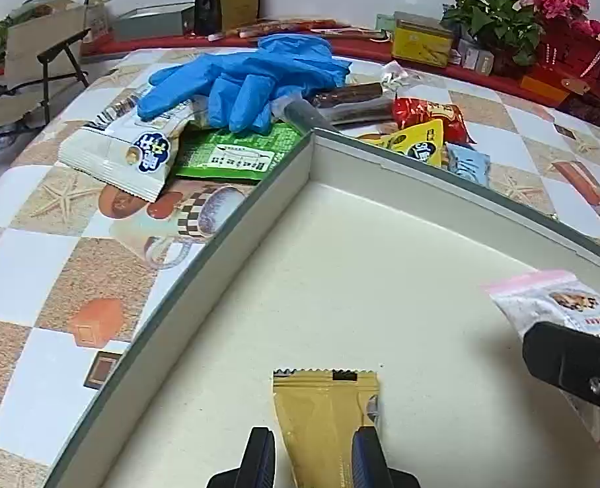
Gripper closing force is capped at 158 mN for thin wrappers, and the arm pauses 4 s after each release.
Say whether the shallow cream box at (254, 217) sits closer to the lens than the yellow snack bar at (332, 482) does. Answer yes or no.

no

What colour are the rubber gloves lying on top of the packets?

The gloves are blue.

Which has the larger distance to the camera, the spot at (24, 79) or point (388, 182)?

the spot at (24, 79)

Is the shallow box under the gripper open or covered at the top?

open

Let me check the distance from point (528, 286) to the spot at (24, 79).

approximately 170.7 cm

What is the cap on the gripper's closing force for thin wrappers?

158 mN

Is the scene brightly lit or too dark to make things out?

brightly lit

